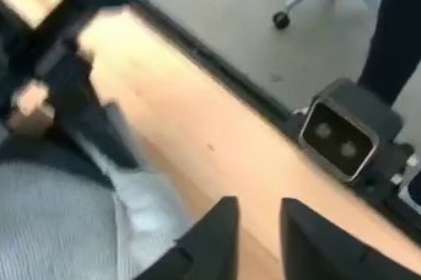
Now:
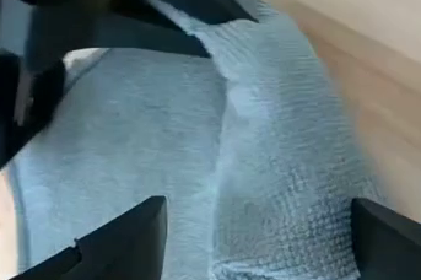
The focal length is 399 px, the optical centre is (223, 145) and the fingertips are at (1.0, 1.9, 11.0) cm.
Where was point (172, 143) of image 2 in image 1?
[64, 244]
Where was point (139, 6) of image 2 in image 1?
[68, 142]
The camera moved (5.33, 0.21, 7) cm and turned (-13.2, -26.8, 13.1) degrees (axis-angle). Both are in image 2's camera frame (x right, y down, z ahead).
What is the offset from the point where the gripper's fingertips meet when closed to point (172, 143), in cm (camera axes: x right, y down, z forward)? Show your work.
In image 1: (64, 244)
Lens distortion: small
Corrected for the turn = (64, 244) rotated by (13.2, 26.8, -13.1) degrees = (273, 156)
Disparity in x = 273 - 172 = 101 px
Pixels from centre = 273 - 223 = 50 px
Depth = (focal length · move right - pixels from centre · move ahead) / disparity = (399 · 5.33 - 50 · 7) / 101 = (2126.67 - 350) / 101 = 1776.67 / 101 = 17.6 cm
Right of the camera = (x - centre x) · depth / focal length = (172 - 223) · 17.6 / 399 = -2.2 cm
Down from the camera = (y - centre y) · depth / focal length = (143 - 145) · 17.6 / 399 = -0.1 cm
Offset = (right, down, depth) - fingertips = (-2.2, -0.1, 17.6) - (1.0, 1.9, 11.0) = (-3.2, -2.0, 6.6) cm
Is that point where the fingertips would close? no
